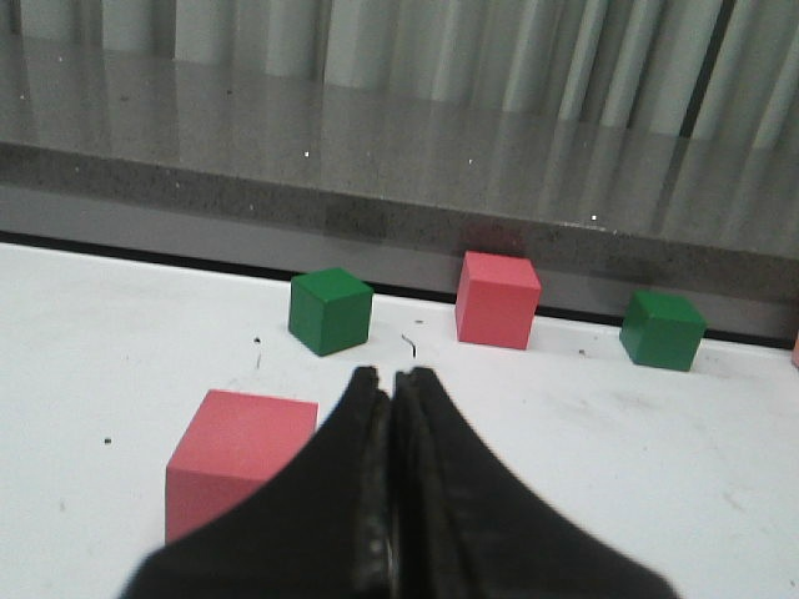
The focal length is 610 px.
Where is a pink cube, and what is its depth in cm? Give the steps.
Position in the image: (501, 287)
Opposite edges: (492, 345), (504, 256)
Size in pixels = √((504 - 492)² + (345 - 256)²) = 90 px
Actual size ≈ 8.2 cm
Depth = focal length × actual size / size in pixels = 610 × 8.2 / 90 = 55.6 cm
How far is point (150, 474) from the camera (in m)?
0.346
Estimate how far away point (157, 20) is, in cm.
112.9
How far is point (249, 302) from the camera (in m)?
0.542
